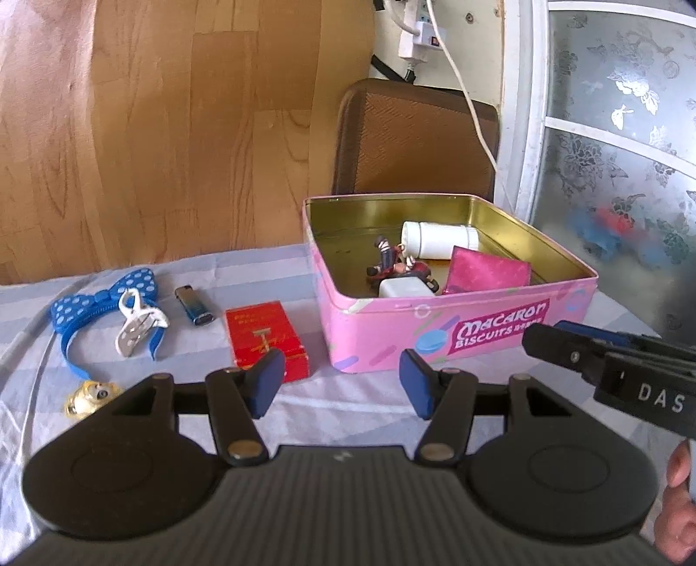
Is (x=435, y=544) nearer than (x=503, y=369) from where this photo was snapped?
Yes

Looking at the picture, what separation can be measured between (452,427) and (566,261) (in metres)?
0.373

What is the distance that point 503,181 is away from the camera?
618mm

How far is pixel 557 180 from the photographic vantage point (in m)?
0.539

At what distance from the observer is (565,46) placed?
39.8 centimetres

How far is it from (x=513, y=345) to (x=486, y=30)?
61.7cm

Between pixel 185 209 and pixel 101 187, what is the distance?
137 millimetres

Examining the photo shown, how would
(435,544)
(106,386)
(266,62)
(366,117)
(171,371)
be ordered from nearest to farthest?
(435,544)
(106,386)
(171,371)
(266,62)
(366,117)

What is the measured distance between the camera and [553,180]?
1.799ft

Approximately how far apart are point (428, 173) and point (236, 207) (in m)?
0.331

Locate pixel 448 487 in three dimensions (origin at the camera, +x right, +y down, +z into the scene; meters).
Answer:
(0.020, 0.038, 0.048)

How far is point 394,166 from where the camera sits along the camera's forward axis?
0.512 metres

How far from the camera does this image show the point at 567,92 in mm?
446

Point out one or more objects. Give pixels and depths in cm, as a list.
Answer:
- striped cloth-covered table (270,270): 42.3 cm

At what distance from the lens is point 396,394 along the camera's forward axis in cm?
23.7

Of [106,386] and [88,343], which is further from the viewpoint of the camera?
[88,343]

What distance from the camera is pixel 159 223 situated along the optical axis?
1.398 ft

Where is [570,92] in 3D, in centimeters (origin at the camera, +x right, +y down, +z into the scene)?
(45.3, -36.9, 43.8)
